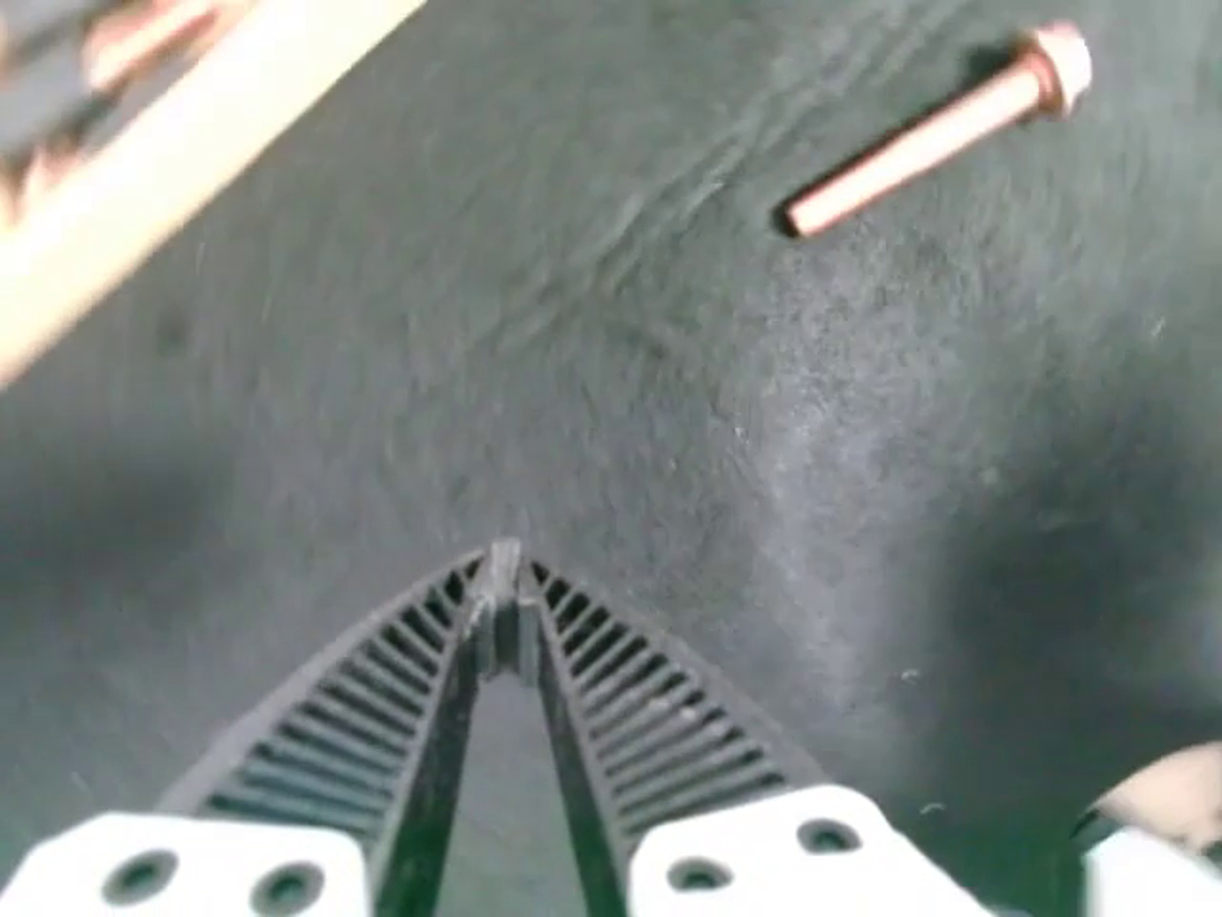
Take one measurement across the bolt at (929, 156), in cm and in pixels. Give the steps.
Actual size ~ 7.3 cm
Opposite edges: (823, 231), (1086, 46)
Size in the image = sqrt((1086 - 823)**2 + (231 - 46)**2) = 322 px
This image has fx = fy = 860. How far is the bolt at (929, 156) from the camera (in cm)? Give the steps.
Distance = focal length * actual size / size in the image = 860 * 7.3 / 322 = 19.5 cm
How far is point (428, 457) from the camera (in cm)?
21.0
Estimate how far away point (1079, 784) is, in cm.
22.5
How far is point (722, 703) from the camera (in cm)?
9.6
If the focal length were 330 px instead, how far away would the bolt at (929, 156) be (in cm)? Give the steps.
Distance = focal length * actual size / size in the image = 330 * 7.3 / 322 = 7.5 cm
